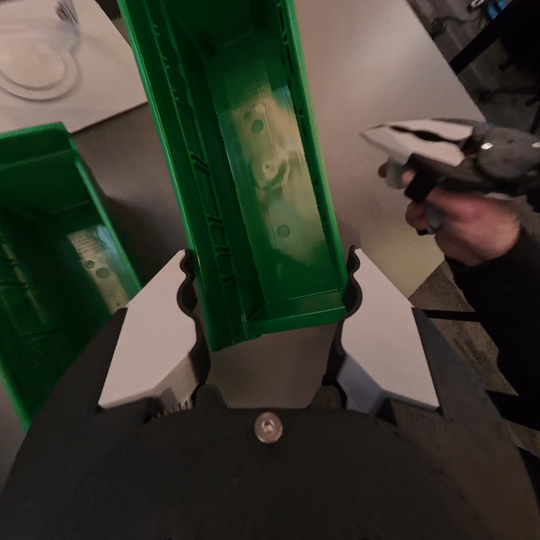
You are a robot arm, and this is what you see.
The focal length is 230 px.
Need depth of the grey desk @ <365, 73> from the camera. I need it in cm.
Roughly 40.9 cm.
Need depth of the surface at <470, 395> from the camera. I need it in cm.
Roughly 5.9 cm.
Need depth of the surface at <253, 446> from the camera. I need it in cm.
Roughly 4.6 cm.
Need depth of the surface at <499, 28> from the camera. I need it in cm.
Roughly 106.1 cm.
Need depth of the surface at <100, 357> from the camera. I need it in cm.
Roughly 6.8 cm.
